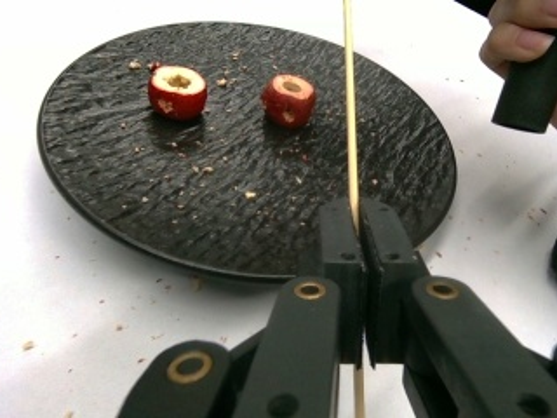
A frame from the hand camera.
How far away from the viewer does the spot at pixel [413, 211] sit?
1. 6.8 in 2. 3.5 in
1.
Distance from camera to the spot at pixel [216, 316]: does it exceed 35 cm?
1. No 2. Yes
1.
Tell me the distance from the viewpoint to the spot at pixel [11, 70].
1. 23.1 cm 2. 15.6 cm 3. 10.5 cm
1.
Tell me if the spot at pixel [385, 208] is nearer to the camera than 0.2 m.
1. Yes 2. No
1.
